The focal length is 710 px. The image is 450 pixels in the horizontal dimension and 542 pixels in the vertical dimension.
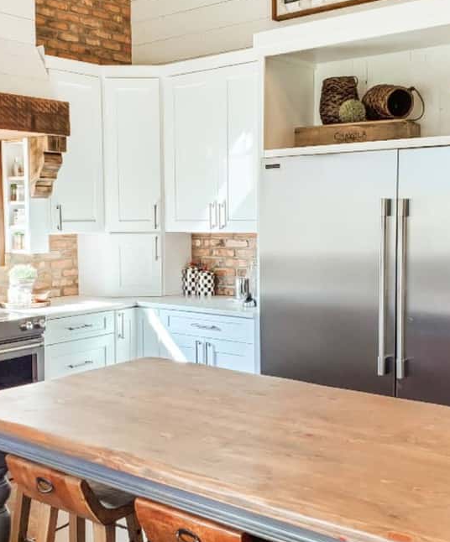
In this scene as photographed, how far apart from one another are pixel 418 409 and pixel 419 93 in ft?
8.21

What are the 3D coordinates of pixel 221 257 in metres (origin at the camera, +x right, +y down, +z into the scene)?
(-0.03, -0.10, 5.31)

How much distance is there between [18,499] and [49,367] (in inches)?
71.5

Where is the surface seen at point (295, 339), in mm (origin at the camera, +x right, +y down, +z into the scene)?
(396, 383, 4072)

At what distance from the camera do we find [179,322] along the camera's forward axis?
4806 millimetres

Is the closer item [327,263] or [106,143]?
[327,263]

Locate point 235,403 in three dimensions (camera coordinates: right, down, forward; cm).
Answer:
(3, 44, 240)

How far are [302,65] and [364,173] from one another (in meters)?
1.15

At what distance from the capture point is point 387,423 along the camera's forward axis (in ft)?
7.16

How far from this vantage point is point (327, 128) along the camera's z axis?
410 cm

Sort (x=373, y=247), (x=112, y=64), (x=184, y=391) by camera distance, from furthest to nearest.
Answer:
(x=112, y=64), (x=373, y=247), (x=184, y=391)

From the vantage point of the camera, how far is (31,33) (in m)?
4.46

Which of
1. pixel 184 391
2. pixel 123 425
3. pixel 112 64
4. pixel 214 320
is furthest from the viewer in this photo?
pixel 112 64

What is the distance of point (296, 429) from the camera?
211cm

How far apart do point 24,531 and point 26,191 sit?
93.3 inches

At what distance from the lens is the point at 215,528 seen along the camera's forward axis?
1.76 metres

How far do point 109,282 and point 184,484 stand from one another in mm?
3597

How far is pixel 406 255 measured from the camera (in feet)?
11.9

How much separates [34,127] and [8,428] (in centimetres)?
257

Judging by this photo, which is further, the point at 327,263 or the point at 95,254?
the point at 95,254

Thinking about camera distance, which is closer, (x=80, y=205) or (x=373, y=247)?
(x=373, y=247)

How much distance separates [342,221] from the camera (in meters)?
3.83

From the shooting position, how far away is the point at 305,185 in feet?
13.1
